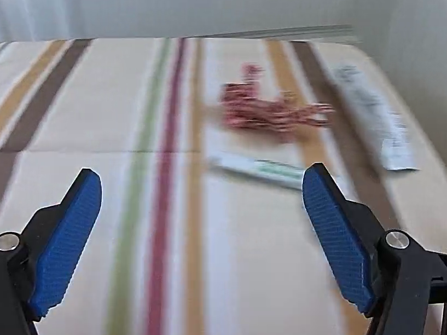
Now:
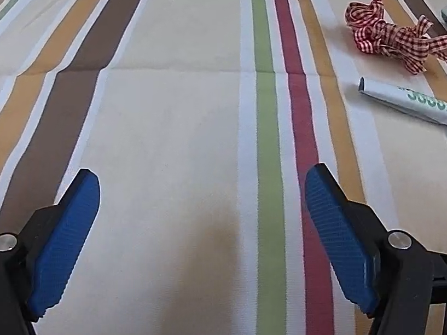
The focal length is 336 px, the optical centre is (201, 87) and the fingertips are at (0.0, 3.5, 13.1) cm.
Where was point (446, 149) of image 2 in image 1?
[299, 212]
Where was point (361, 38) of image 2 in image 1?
[231, 115]
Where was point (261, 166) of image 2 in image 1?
[125, 228]
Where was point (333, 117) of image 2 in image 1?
[192, 189]
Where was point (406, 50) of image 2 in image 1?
[270, 123]
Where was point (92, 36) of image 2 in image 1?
[21, 121]
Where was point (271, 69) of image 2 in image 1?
[149, 148]
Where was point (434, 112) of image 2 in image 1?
[286, 179]
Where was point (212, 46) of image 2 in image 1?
[106, 129]
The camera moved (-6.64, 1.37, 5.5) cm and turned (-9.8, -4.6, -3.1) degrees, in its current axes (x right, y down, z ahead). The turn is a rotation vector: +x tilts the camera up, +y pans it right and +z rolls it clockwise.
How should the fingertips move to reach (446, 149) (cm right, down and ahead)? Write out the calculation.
Match in image 1: (299, 212)
Lens distortion: too large to triangulate
Depth by eye ≈ 15.9 cm
Right of the camera ≈ 14.6 cm
Down from the camera ≈ 3.7 cm
From the fingertips = (right, down, depth) - fingertips = (14.6, 3.7, 15.9) - (0.0, 3.5, 13.1) = (14.6, 0.2, 2.8) cm
Between the fingers? no
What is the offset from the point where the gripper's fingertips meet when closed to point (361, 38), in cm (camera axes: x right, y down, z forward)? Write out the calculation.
Match in image 1: (231, 115)
Lens distortion: too large to triangulate
Depth by eye ≈ 21.8 cm
Right of the camera ≈ 11.4 cm
Down from the camera ≈ -3.5 cm
From the fingertips = (right, down, depth) - fingertips = (11.4, -3.5, 21.8) - (0.0, 3.5, 13.1) = (11.4, -7.0, 8.7) cm
Between the fingers? no
